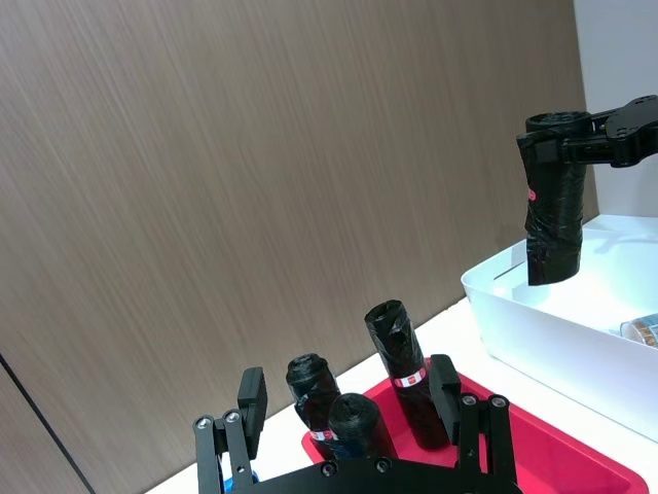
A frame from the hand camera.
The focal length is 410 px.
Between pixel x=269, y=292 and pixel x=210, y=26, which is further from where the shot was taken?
pixel x=269, y=292
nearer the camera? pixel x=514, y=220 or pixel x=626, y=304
pixel x=626, y=304
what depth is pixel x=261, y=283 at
21.6 inches
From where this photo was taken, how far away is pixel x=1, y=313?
16.8 inches
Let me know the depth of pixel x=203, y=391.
20.9 inches
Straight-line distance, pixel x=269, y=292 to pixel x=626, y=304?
18.9 inches
